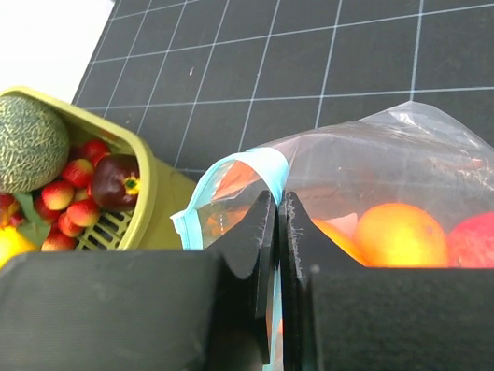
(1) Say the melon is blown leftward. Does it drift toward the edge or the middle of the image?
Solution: the edge
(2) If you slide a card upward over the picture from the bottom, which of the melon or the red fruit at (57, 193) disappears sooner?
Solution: the red fruit
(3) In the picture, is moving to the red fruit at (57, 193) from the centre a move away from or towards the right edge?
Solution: away from
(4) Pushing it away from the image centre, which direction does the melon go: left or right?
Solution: left
